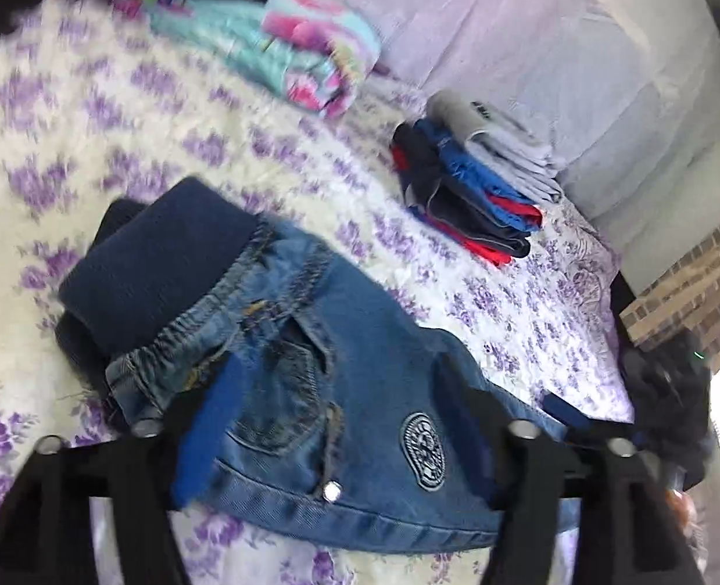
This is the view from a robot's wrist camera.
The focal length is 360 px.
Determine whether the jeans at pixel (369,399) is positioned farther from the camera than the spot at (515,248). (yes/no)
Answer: no
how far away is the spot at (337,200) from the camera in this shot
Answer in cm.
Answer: 34.8
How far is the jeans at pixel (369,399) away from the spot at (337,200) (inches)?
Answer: 8.7
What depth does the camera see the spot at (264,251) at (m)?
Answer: 0.145
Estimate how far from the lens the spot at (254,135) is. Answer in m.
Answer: 0.320
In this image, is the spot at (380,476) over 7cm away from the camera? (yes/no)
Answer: yes
